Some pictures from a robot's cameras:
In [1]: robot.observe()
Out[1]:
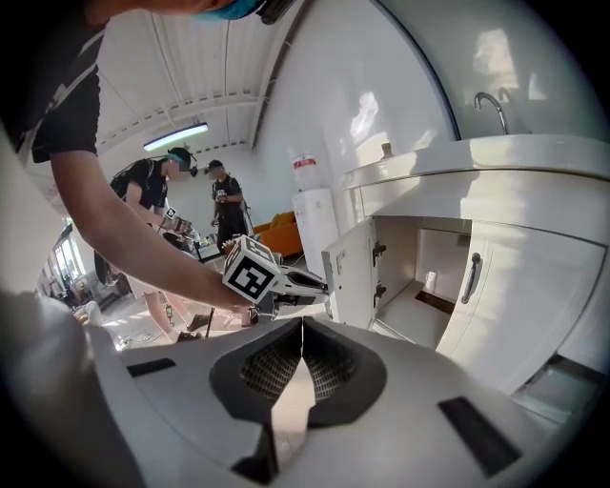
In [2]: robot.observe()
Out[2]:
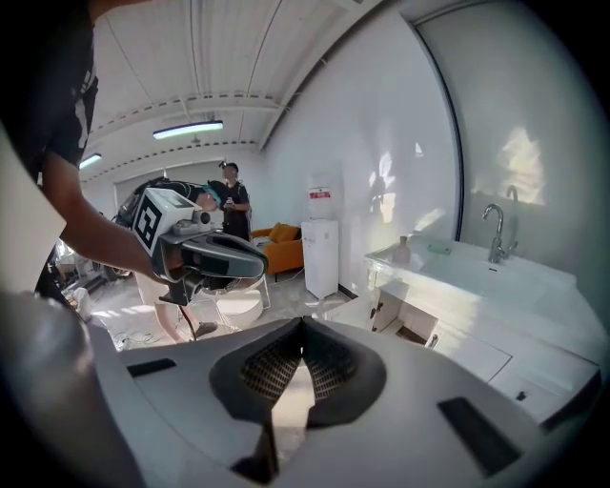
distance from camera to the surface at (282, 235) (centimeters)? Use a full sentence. Along the camera's viewing axis, the surface at (282, 235) is 250.2 cm out.
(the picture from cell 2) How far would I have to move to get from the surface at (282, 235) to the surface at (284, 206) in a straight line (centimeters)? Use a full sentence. The vector from the surface at (282, 235) to the surface at (284, 206) has a length of 73.0 cm.
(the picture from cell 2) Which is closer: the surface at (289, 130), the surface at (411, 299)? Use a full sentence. Looking at the surface at (289, 130) and the surface at (411, 299), the camera sits closer to the surface at (411, 299).
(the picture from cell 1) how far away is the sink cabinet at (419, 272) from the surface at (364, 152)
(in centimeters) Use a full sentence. The vector from the surface at (364, 152) to the sink cabinet at (419, 272) has a length of 83.0 cm.
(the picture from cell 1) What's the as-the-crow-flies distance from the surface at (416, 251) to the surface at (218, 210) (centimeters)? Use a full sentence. The distance from the surface at (416, 251) to the surface at (218, 210) is 223.6 cm.
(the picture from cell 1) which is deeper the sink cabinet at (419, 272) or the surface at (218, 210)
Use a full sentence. Looking at the sink cabinet at (419, 272) and the surface at (218, 210), the one further back is the surface at (218, 210).
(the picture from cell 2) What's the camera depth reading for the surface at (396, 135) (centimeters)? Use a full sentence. The camera is separated from the surface at (396, 135) by 73.4 cm.
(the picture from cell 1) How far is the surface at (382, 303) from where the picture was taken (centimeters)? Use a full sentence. The distance between the lens and the surface at (382, 303) is 56.9 cm.
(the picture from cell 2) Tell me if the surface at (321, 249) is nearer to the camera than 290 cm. Yep.
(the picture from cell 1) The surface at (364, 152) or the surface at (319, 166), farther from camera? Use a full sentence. Depth comparison of the surface at (364, 152) and the surface at (319, 166): the farther is the surface at (319, 166).
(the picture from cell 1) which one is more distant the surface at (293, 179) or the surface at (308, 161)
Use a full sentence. Looking at the surface at (293, 179) and the surface at (308, 161), the one further back is the surface at (293, 179).
